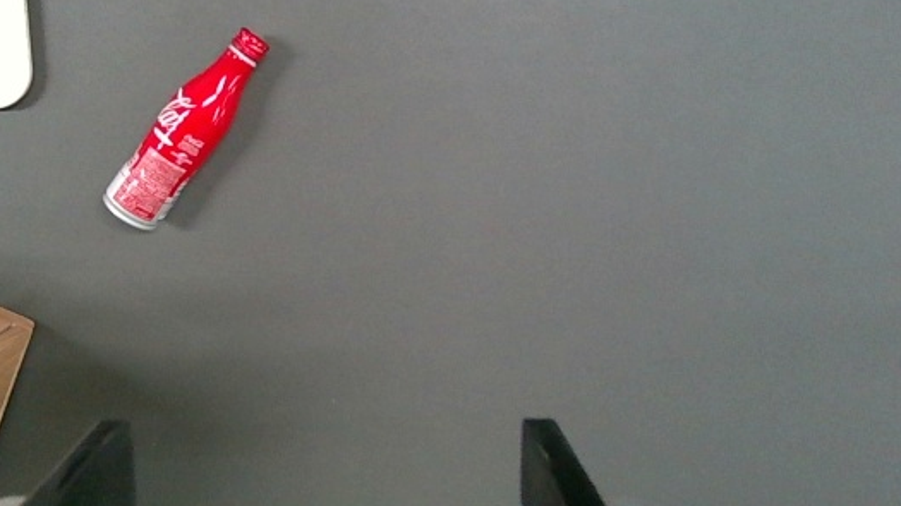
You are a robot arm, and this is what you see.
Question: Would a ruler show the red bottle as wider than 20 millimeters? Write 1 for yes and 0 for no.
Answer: 1

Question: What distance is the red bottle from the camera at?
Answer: 526 millimeters.

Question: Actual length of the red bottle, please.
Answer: 185 millimeters.

